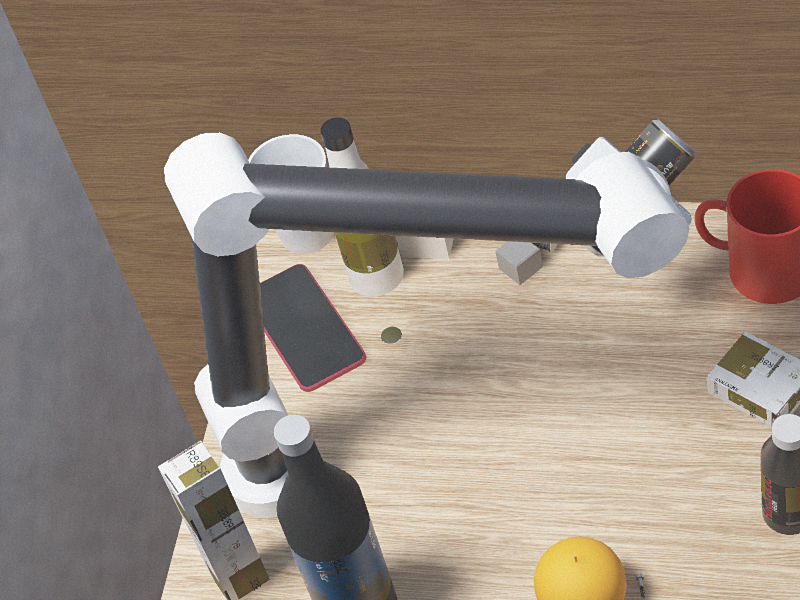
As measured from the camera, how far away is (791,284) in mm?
1877

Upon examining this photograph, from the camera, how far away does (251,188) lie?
151.9 cm

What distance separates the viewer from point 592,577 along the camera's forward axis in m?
1.657

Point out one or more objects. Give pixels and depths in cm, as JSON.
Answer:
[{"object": "box", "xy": [214, 521], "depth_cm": 168.4}]

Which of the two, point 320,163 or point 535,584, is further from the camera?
point 320,163

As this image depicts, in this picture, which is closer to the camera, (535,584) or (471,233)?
(471,233)

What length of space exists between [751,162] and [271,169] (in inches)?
72.59

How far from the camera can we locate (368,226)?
60.06 inches

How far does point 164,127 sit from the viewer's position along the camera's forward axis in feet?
11.555

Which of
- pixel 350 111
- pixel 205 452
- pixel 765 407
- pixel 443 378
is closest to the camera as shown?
pixel 205 452

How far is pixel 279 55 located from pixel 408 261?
1653mm

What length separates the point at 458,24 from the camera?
11.687ft

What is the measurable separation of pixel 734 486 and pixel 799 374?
0.130m

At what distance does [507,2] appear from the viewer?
11.736 feet

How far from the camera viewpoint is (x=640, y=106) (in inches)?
132.04

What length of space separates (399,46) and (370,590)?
2013 millimetres

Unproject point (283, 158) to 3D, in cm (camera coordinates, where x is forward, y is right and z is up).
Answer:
(201.9, -12.6, 15.3)

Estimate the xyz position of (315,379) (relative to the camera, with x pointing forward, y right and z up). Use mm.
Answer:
(1925, -87, -82)
